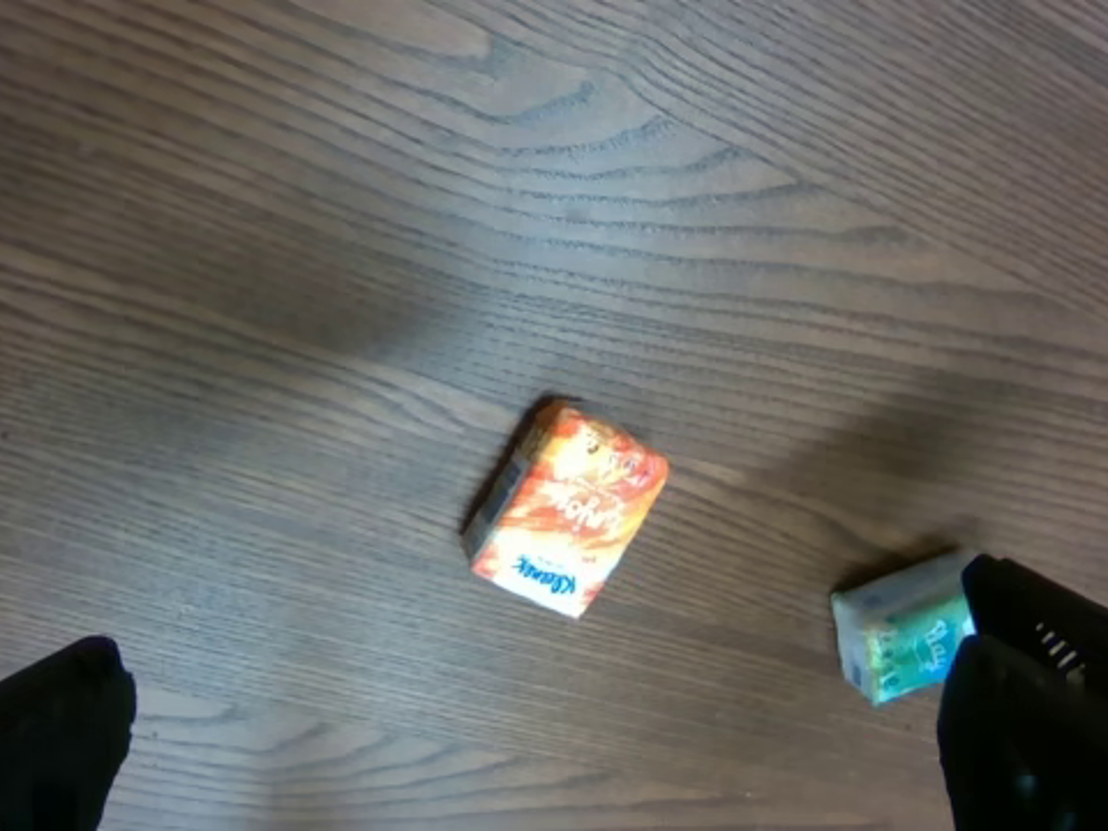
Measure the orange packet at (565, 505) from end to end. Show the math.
True span ≈ 7.6 cm
Edges: (515, 591), (613, 425)
Apparent span = √((613 - 515)² + (591 - 425)²) = 193 px
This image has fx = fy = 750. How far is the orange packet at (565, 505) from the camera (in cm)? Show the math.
Distance = focal length · true span / apparent span = 750 · 7.6 / 193 = 29.5 cm
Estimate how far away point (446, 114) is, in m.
0.26
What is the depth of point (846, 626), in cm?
35.0
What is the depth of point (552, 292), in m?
0.29
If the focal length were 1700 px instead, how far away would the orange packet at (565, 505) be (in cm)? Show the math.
Distance = focal length · true span / apparent span = 1700 · 7.6 / 193 = 66.9 cm
